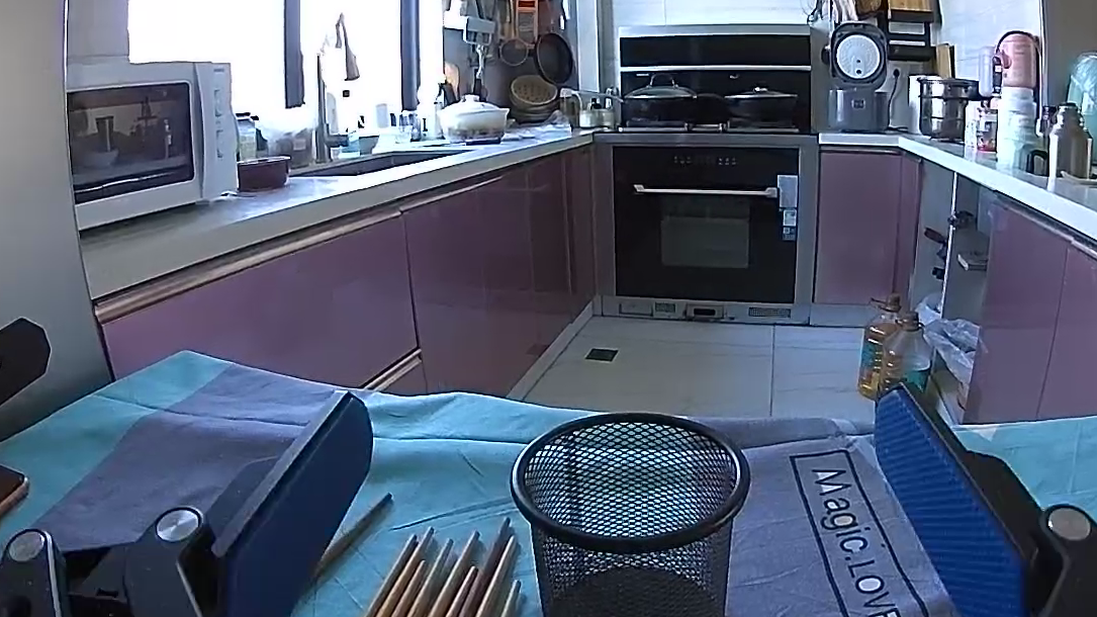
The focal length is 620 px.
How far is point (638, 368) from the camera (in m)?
2.102
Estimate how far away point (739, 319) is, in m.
2.470
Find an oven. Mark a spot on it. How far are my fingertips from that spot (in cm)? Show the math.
Where the fingertips would meet: pixel (626, 395), depth: about 12.9 cm
Oven: pixel (708, 222), depth: about 242.5 cm
Forward = object depth - fingertip depth = 242.5 - 12.9 = 229.6 cm
Right of the fingertips: about 33.9 cm
Down from the fingertips: about -4.5 cm
Total distance = sqrt(forward^2 + right^2 + down^2) = sqrt(229.6^2 + 33.9^2 + (-4.5)^2) = 232.1 cm
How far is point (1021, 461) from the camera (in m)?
0.309
